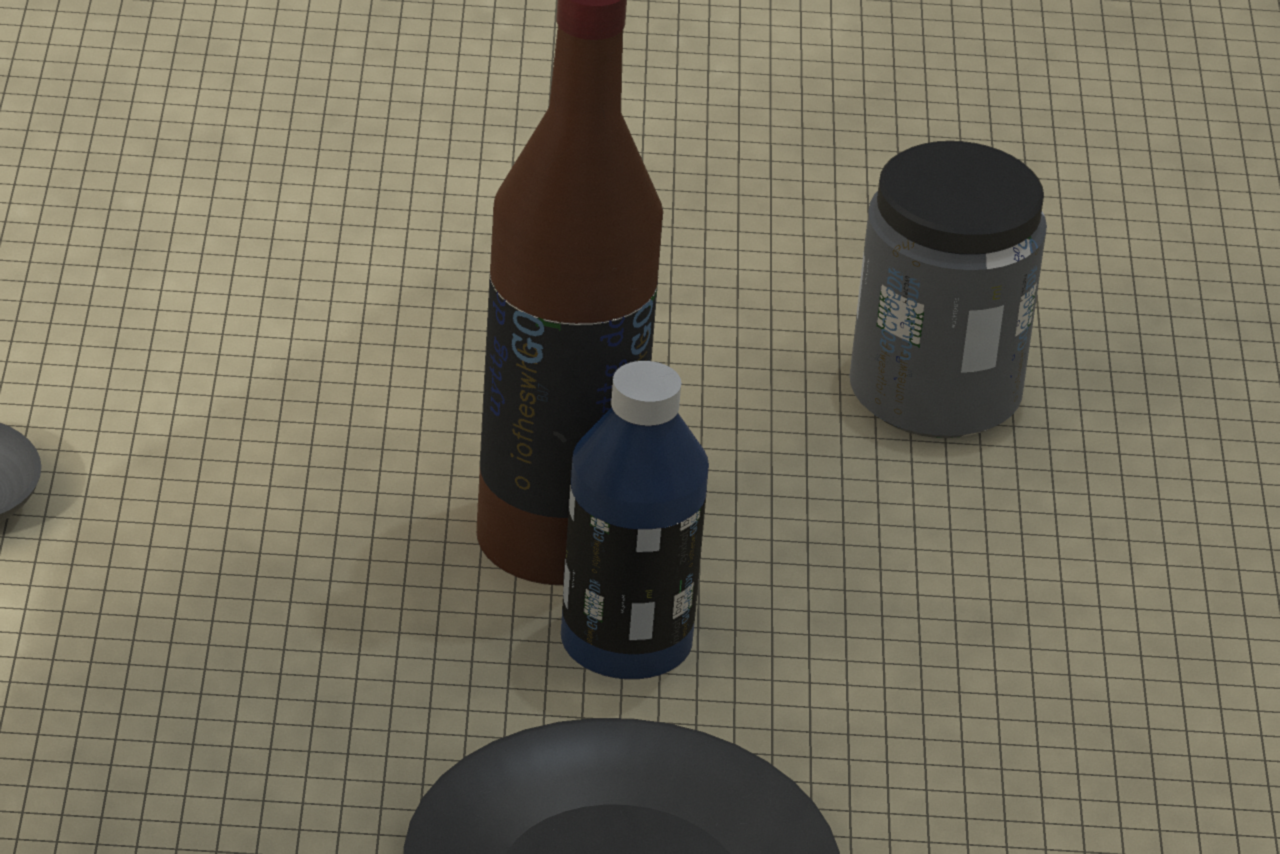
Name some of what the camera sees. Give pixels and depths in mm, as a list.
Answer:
- jar [948,289]: 2095 mm

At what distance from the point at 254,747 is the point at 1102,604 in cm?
40.8

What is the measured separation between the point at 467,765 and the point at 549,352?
191mm

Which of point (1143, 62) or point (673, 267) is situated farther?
point (1143, 62)

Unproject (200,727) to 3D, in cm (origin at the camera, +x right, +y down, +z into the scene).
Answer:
(-19.5, 13.3, 195.0)

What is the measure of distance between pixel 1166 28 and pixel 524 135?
386mm

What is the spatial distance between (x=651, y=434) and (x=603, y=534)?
0.052 metres

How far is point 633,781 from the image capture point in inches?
75.87

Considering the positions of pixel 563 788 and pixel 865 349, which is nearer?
pixel 563 788

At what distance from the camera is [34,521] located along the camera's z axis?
205.9cm

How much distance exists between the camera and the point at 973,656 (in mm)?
2024

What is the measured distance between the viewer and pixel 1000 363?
213.1 cm

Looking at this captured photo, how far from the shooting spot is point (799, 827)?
189.9cm

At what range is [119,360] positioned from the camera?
216.4 cm

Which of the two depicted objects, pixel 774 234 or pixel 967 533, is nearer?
pixel 967 533

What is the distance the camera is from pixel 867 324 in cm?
213.8

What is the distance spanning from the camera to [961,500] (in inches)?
83.33

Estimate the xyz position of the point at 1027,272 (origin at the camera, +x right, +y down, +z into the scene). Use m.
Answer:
(0.185, -0.074, 2.108)
